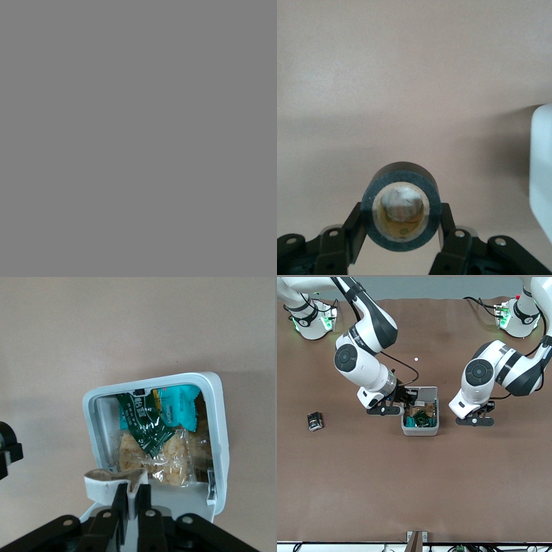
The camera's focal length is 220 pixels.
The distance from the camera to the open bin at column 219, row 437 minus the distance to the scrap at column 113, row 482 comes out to 4.2 cm.
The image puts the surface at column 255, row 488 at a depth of 30.9 cm.
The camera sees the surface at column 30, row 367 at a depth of 45.0 cm.
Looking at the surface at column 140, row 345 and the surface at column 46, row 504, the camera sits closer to the surface at column 140, row 345.
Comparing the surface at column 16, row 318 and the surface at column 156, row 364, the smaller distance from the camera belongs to the surface at column 156, row 364.
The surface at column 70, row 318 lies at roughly 38.4 cm from the camera.
